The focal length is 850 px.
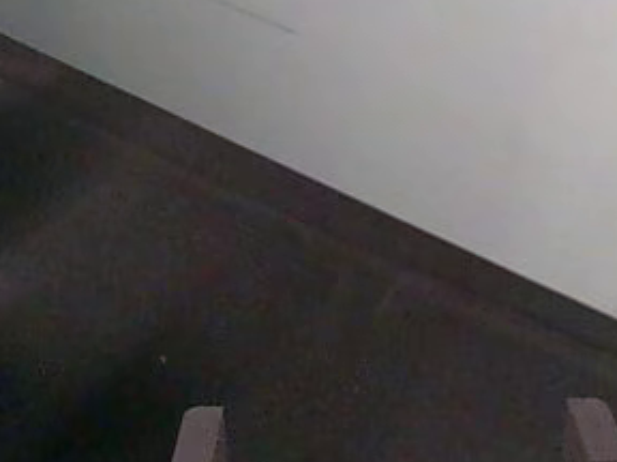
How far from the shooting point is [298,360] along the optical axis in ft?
1.090

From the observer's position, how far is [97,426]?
28.7 cm

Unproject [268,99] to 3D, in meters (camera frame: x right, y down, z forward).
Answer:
(-0.036, -0.122, 0.773)

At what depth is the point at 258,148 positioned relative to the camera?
800 mm

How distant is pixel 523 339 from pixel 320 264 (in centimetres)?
9.7

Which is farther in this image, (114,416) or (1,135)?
(1,135)

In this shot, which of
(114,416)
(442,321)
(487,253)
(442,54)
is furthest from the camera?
(487,253)

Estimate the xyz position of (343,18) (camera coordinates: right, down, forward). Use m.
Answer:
(0.031, -0.184, 0.711)

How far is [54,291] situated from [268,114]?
476 millimetres

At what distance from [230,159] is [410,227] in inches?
3.86

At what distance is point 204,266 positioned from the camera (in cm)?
36.1

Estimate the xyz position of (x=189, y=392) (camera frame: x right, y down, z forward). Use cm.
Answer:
(-4.2, 5.6, 30.8)

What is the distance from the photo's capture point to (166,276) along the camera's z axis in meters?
0.351

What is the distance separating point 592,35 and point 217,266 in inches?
16.69

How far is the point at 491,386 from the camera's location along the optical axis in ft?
1.153

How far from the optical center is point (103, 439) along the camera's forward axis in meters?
0.284

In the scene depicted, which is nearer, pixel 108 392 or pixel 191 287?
pixel 108 392

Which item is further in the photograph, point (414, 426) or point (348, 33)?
point (348, 33)

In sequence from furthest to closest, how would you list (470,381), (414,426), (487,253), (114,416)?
(487,253), (470,381), (414,426), (114,416)

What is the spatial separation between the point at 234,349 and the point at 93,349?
2.07 inches

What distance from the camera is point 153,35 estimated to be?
0.784m

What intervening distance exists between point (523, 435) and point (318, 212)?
0.472ft

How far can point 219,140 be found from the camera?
443mm
